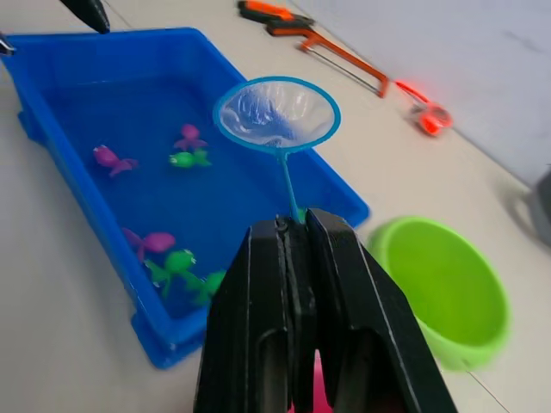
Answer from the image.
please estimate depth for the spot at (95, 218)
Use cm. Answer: approx. 23.2 centimeters
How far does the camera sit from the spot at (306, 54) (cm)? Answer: approx. 61.7 centimeters
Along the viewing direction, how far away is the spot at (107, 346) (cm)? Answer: approx. 23.7 centimeters
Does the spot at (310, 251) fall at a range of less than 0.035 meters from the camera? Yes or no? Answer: no
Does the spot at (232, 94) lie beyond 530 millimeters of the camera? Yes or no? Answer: no
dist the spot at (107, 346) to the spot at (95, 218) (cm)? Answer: approx. 9.2 centimeters
